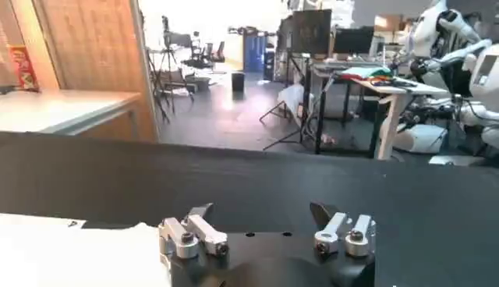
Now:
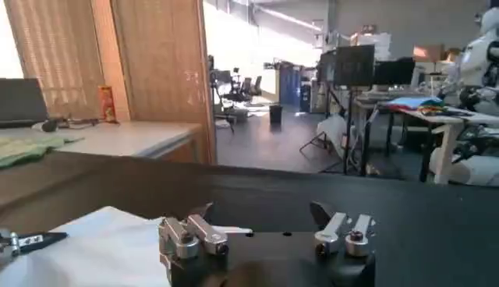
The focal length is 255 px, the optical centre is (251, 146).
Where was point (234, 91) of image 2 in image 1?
[194, 57]
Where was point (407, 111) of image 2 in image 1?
[358, 80]
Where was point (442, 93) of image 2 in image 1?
[395, 64]
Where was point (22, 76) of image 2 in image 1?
out of view
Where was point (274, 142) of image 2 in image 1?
[236, 111]
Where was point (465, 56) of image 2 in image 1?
[417, 26]
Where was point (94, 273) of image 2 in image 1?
out of view
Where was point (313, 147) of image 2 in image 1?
[273, 116]
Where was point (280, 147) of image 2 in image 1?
[240, 117]
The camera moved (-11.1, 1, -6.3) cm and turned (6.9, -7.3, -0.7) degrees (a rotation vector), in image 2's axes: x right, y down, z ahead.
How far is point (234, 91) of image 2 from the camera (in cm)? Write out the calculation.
Match in image 1: (194, 57)
Lens distortion: small
Without the rotation = (194, 57) rotated by (-6.9, 7.3, 0.7) degrees = (230, 91)
Shift in x = 230 - 234 = -4 px, too small to triangulate
Depth by eye ≈ 633.9 cm
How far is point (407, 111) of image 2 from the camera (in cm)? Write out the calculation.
Match in image 1: (358, 80)
Lens distortion: small
Without the rotation = (358, 80) rotated by (-6.9, 7.3, 0.7) degrees = (396, 110)
Shift in x = 396 - 407 = -11 px
Pixels from centre = 396 - 251 = 145 px
Depth = (focal length * move right - pixels from centre * move ahead) / shift = (255 * (-11.1) - 145 * (-6.3)) / (-11) = (-2830.5 - (-913.5)) / (-11) = -1917 / (-11) = 174.3 cm
